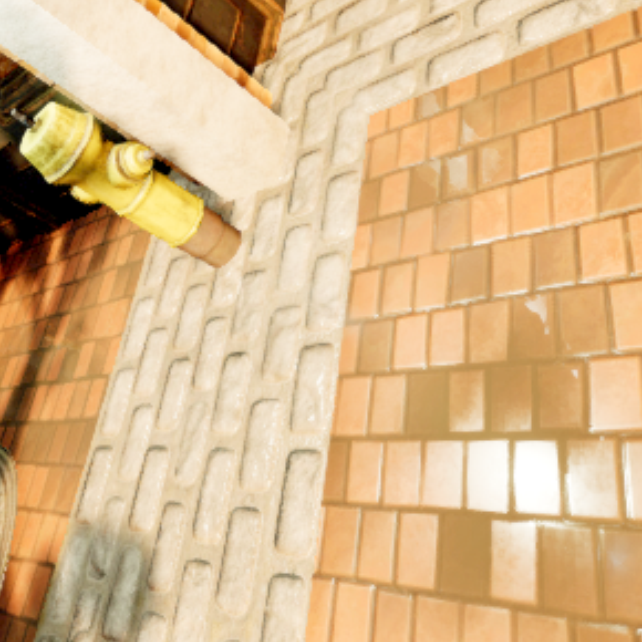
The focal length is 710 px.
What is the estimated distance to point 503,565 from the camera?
183cm

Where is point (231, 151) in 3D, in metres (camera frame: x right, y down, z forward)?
(-0.36, -0.68, 2.72)

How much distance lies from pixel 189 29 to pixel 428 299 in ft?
5.13

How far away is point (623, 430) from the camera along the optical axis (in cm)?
178

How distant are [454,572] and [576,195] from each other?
101 cm

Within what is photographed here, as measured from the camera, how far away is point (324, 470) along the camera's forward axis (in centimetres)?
221

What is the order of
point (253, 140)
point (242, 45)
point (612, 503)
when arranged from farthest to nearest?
1. point (242, 45)
2. point (253, 140)
3. point (612, 503)

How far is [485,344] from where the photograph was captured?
2.06 m

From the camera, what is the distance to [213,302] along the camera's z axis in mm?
2864

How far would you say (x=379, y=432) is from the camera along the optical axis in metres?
2.16

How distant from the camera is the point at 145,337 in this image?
308 centimetres

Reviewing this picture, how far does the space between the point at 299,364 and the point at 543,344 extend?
785 mm

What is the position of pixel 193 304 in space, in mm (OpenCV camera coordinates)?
(-541, -80, 2943)

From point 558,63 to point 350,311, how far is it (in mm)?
1009

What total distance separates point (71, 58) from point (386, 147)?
3.89ft

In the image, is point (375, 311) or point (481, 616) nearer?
point (481, 616)

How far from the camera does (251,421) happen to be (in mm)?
2470

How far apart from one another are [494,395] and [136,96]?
5.12ft

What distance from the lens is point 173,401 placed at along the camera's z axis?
2774 mm

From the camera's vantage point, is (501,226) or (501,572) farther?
(501,226)

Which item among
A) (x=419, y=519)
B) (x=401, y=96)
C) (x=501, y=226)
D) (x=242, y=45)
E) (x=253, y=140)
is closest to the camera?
(x=419, y=519)

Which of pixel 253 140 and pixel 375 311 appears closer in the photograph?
pixel 375 311

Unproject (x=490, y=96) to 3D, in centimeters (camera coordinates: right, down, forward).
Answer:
(55, -76, 239)
